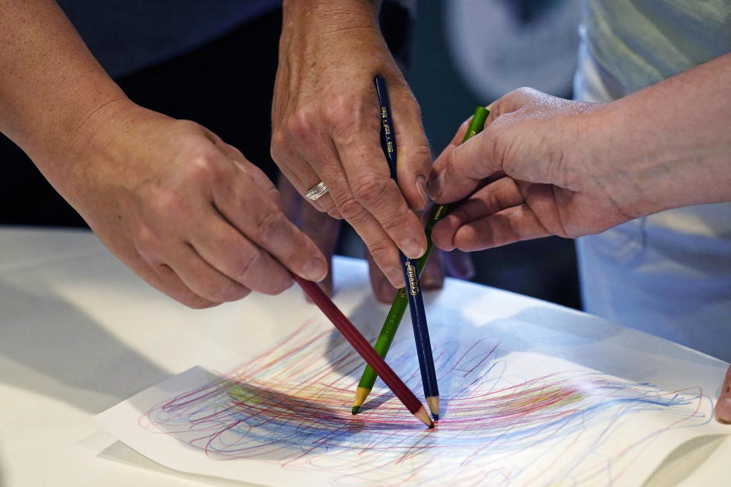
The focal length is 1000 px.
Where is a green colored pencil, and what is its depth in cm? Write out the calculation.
Position in the image: (402, 296)
Edges: (354, 412), (482, 106)
Apparent size = sqrt((482 - 354)^2 + (412 - 106)^2) = 332 px
True size: about 16.9 cm
Depth = focal length * true size / apparent size = 1000 * 16.9 / 332 = 50.9 cm
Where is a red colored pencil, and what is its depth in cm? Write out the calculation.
Position in the image: (364, 350)
Edges: (294, 274), (432, 426)
Apparent size = sqrt((432 - 294)^2 + (426 - 274)^2) = 205 px
True size: about 9.6 cm
Depth = focal length * true size / apparent size = 1000 * 9.6 / 205 = 46.8 cm
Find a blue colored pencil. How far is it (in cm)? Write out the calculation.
Position in the image: (410, 268)
Edges: (377, 76), (435, 417)
Apparent size = sqrt((435 - 377)^2 + (417 - 76)^2) = 346 px
True size: about 17.0 cm
Depth = focal length * true size / apparent size = 1000 * 17.0 / 346 = 49.1 cm
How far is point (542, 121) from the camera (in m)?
0.475
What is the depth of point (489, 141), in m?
0.492
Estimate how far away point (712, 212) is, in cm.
53.5
